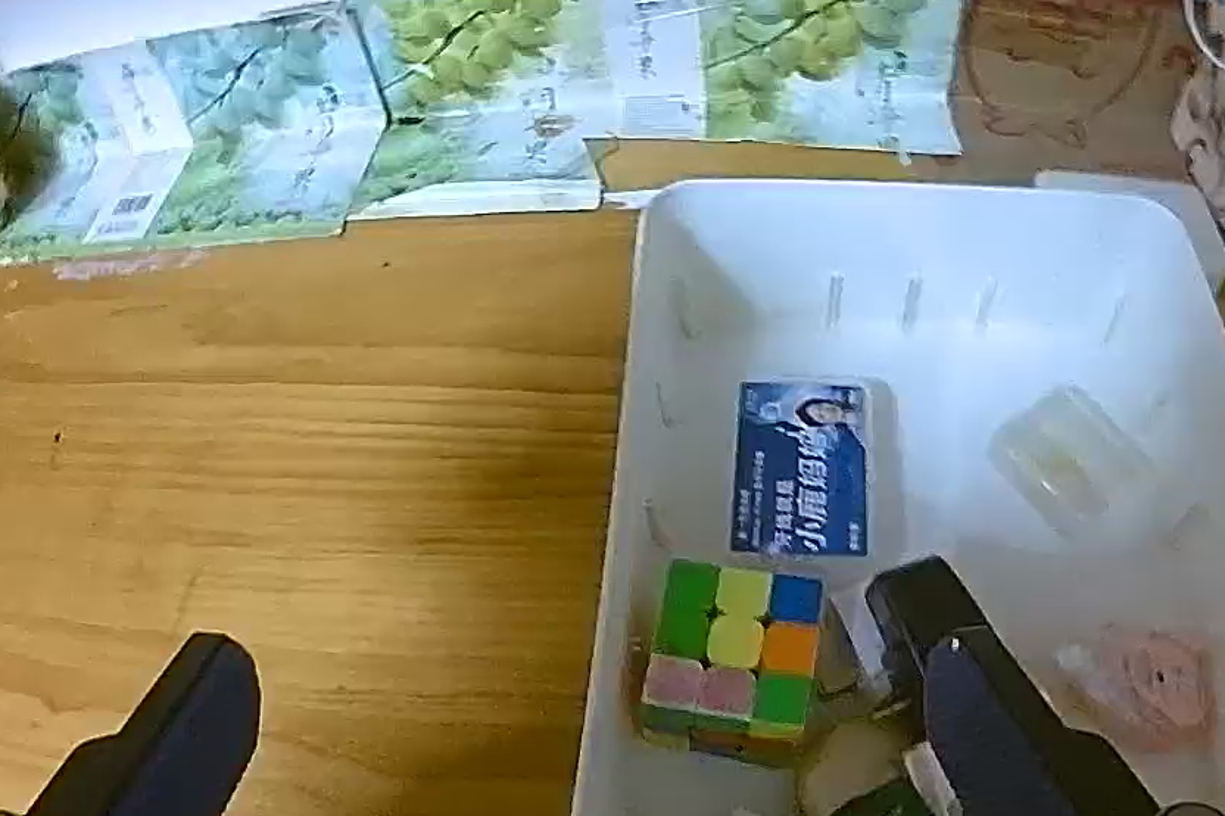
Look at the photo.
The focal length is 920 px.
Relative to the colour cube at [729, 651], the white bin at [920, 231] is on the right in the image.
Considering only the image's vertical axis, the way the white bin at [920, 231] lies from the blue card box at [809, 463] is up.
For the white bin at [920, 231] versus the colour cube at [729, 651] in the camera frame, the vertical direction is up.
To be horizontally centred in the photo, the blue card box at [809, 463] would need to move left.
